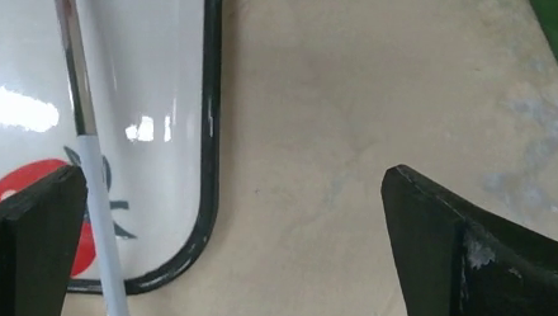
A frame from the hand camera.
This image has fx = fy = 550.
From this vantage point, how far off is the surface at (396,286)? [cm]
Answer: 26.1 centimeters or so.
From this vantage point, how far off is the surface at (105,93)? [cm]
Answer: 25.7 centimeters or so.
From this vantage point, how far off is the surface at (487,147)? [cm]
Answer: 25.9 centimeters or so.
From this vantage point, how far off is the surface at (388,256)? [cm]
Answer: 26.0 centimeters or so.
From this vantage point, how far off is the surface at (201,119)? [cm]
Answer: 25.2 centimeters or so.
